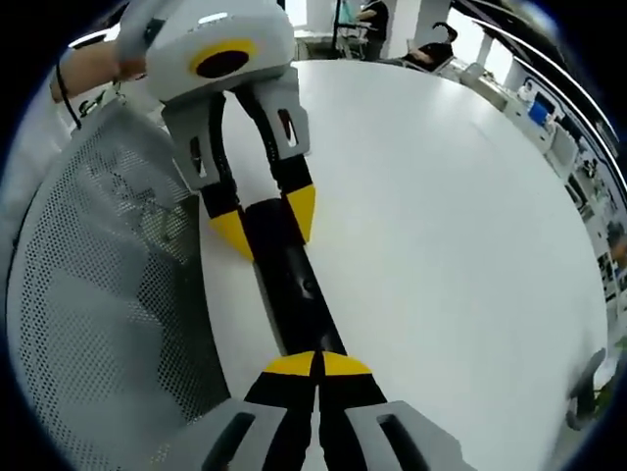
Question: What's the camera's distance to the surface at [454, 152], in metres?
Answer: Around 0.24m

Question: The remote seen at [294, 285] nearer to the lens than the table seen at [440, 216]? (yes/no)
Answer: Yes

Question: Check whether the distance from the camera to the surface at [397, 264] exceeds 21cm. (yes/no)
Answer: No

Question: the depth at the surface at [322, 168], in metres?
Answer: Around 0.21m

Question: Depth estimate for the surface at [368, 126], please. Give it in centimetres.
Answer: Around 26cm

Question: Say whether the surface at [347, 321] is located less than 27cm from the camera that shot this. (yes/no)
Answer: Yes

